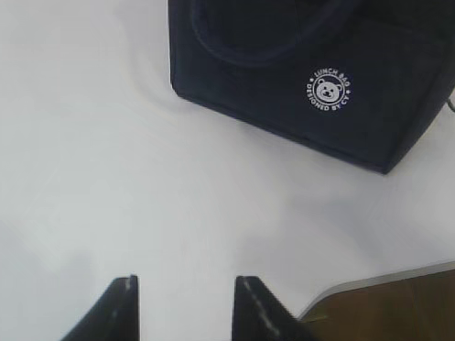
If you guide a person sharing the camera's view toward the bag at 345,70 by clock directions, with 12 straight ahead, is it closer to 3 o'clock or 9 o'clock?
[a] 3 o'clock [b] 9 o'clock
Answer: a
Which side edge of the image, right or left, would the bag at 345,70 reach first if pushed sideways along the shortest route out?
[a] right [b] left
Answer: a
